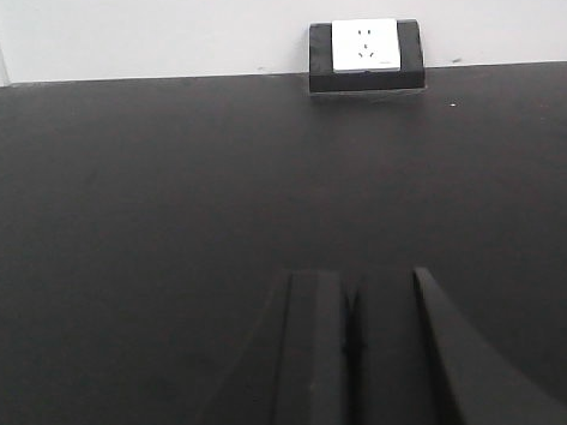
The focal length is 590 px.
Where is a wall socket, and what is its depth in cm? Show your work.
Position in the image: (366, 45)
Endpoints: (332, 46), (398, 44)
Apparent span = √((398 - 332)² + (46 - 44)²) = 66 px
Real span ≈ 8.5 cm
Distance = focal length × real span / apparent span = 590 × 8.5 / 66 = 76.0 cm
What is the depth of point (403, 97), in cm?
72.2
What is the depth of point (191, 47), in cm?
81.5
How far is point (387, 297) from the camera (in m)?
0.105
